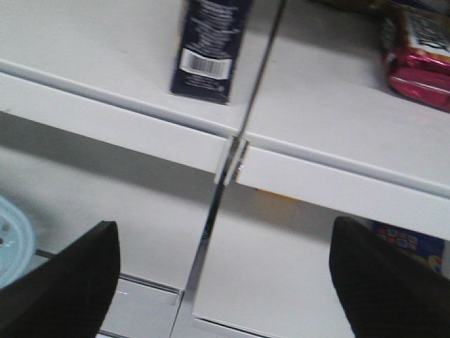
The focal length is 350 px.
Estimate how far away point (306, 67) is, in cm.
30.0
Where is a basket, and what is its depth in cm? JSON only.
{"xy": [14, 240], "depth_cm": 36.5}
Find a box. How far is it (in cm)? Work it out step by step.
Location: (207, 46)
Edges: (180, 39), (238, 52)
Apparent span = √((238 - 180)² + (52 - 39)²) = 59 px
True span ≈ 3.6 cm
Depth = focal length · true span / apparent span = 350 · 3.6 / 59 = 21.4 cm
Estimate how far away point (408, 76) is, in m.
0.264
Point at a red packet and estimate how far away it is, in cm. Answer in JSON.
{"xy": [418, 57], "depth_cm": 25.7}
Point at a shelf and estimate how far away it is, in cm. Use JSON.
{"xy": [92, 57], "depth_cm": 25.9}
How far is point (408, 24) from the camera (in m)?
0.294
